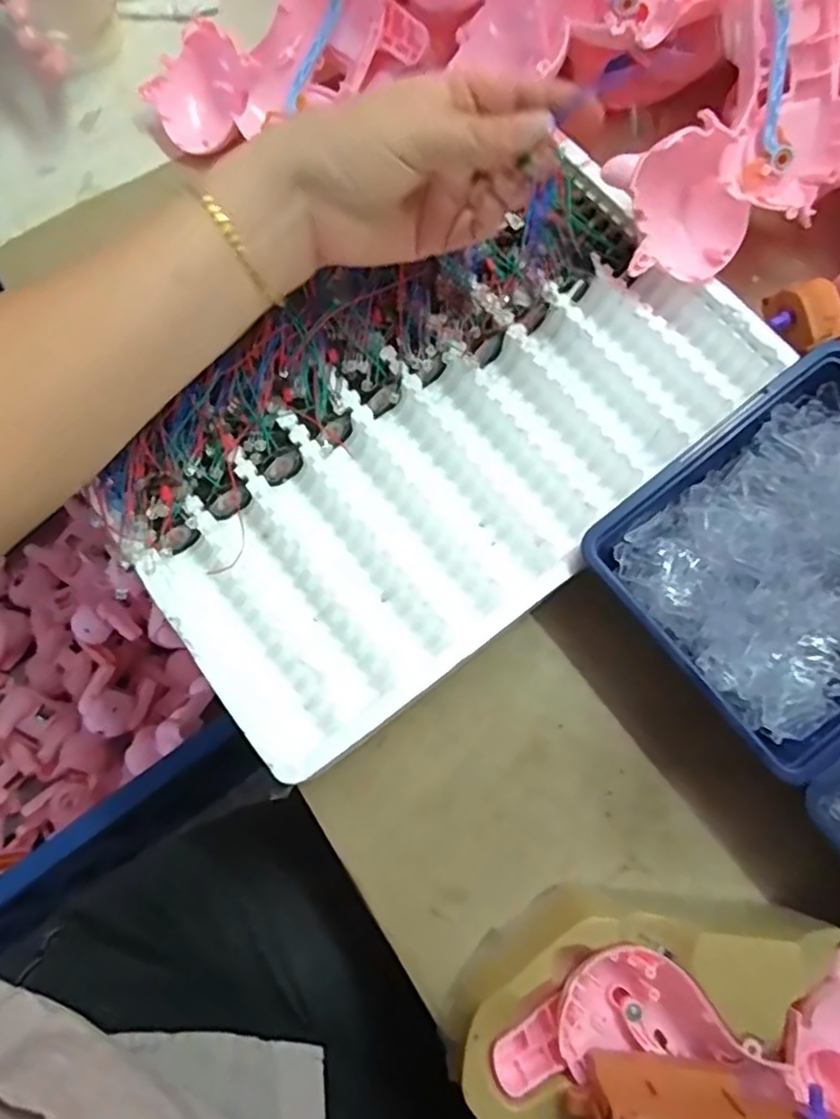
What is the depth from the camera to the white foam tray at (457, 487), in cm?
36.0
